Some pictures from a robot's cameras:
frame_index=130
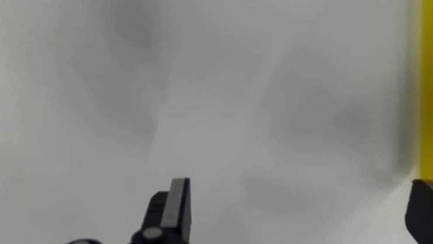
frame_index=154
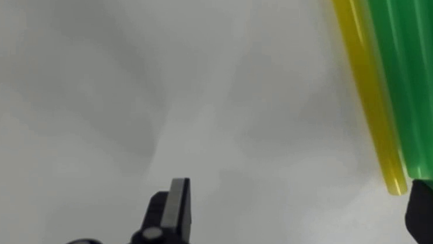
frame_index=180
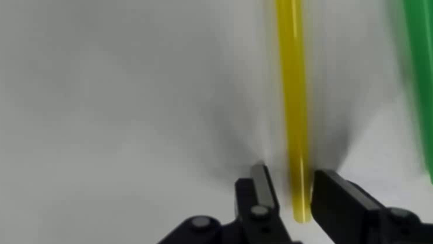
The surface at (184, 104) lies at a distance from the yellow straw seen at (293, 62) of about 4.3 cm.
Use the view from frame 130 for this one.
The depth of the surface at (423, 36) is 13.2 cm.
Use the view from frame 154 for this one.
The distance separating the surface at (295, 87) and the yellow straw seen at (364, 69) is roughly 2.4 cm.
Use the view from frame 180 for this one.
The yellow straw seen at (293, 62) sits 13.5 cm from the camera.
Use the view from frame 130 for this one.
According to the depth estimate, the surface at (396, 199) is 16.9 cm from the camera.
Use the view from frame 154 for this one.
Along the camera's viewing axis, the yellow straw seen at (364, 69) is 14.0 cm out.
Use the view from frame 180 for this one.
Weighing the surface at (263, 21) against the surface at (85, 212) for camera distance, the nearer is the surface at (263, 21).
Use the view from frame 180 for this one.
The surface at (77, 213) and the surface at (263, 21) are 12.8 cm apart.
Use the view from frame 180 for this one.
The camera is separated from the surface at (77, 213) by 19.1 cm.
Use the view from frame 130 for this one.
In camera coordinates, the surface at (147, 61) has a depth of 16.0 cm.
